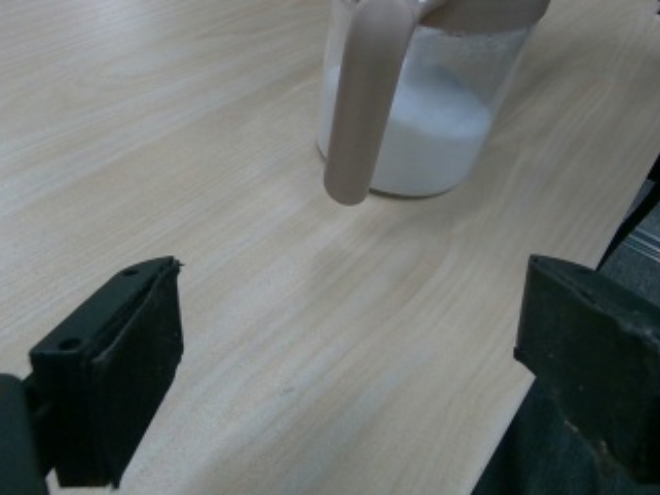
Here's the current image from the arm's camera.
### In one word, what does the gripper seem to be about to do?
Grasping

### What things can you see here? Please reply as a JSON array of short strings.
["clear container with a beige handle", "white contents inside the container", "light wood-grain table", "two black gripper fingers"]

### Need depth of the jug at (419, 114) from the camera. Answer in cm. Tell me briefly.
Maybe 17.0 cm.

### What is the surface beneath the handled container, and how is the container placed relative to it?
The container is standing on a light wood-grain tabletop.

